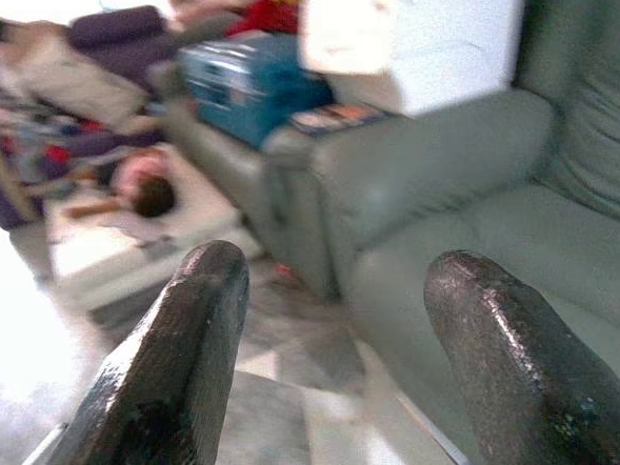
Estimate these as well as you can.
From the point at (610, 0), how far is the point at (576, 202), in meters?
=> 0.418 m or so.
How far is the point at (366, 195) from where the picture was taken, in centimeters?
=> About 82.8 cm.
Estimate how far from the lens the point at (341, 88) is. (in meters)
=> Roughly 1.107 m from the viewpoint.
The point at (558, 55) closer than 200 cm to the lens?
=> yes
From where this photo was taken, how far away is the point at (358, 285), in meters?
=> That's 0.854 m.
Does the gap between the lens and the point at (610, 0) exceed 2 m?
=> no
